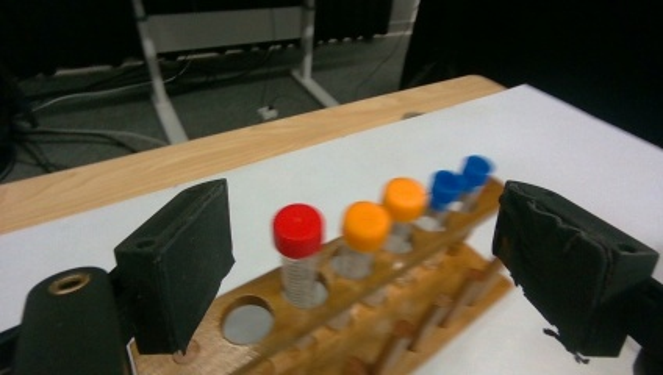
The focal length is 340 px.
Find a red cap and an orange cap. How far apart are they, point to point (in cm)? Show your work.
Red cap: at (297, 219), depth ~ 13.3 cm
Orange cap: at (366, 222), depth ~ 14.4 cm
Difference across the image ~ 2.8 cm
Depth difference = 14.4 - 13.3 = 1.1 cm
Straight-line distance = sqrt(difference across the image**2 + depth difference**2) = sqrt(2.8**2 + 1.1**2) = 3.0 cm
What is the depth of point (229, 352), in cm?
13.8
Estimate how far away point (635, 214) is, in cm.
36.6
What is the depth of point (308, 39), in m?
1.709
